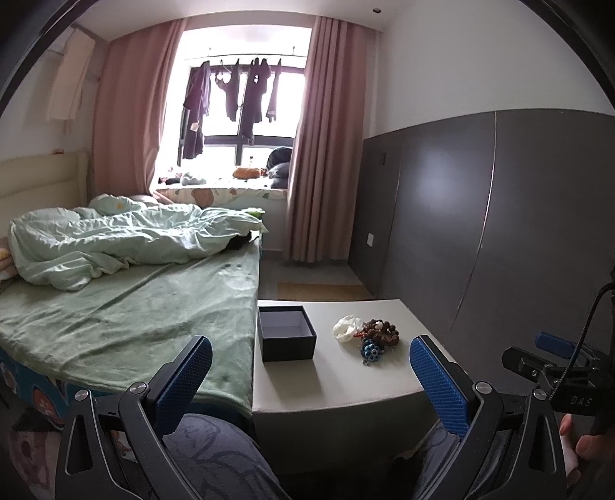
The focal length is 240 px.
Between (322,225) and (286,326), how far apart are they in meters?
1.522

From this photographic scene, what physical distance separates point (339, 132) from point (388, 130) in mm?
422

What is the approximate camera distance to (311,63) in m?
1.406

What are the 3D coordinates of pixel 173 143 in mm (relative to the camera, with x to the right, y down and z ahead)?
(-1652, -1498, 2232)

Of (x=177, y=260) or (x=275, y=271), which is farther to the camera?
(x=275, y=271)

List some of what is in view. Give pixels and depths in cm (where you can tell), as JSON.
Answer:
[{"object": "green sheet", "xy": [134, 307], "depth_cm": 49.7}, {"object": "open dark box", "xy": [286, 332]}, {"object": "small white table", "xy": [346, 380], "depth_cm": 39.6}, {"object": "brown bead bracelet", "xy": [381, 329]}, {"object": "dark grey wall panel", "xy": [518, 230]}]

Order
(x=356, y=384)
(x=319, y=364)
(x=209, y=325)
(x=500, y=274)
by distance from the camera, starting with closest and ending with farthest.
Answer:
(x=356, y=384) → (x=319, y=364) → (x=209, y=325) → (x=500, y=274)

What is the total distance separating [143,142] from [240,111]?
1108mm

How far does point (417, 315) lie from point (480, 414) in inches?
47.18

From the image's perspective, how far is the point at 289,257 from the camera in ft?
6.677

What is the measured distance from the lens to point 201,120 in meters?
1.863

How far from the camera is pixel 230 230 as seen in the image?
1.007 metres

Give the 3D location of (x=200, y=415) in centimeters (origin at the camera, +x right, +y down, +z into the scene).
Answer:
(-13.4, 18.3, 22.7)

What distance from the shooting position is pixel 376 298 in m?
1.608

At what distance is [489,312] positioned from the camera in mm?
656

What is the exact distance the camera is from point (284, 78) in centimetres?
220.3

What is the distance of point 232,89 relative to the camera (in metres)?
1.822

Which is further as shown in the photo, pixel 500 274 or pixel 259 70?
pixel 259 70
